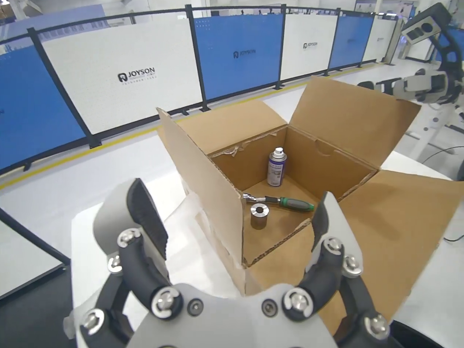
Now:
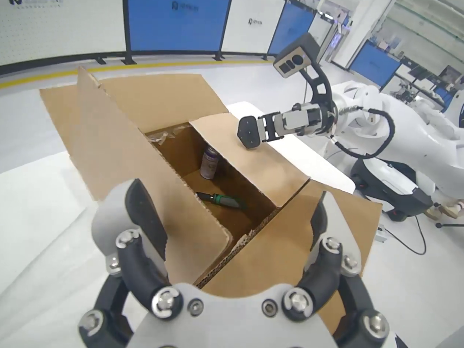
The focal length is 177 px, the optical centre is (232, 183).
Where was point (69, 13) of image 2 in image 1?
[161, 82]
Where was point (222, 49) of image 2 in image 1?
[281, 78]
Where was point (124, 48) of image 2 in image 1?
[200, 99]
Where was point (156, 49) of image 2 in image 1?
[225, 94]
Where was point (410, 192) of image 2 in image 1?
out of view
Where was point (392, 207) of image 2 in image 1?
out of view
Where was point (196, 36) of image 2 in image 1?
[257, 73]
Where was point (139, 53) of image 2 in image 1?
[213, 100]
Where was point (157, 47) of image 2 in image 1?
[225, 92]
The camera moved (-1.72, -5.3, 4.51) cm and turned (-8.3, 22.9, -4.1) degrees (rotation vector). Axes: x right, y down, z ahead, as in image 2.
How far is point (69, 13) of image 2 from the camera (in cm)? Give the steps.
In image 1: (161, 82)
Lens distortion: too large to triangulate
Depth ≈ 136.1 cm
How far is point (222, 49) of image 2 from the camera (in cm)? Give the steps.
In image 1: (281, 78)
Lens distortion: too large to triangulate
Depth ≈ 281.0 cm
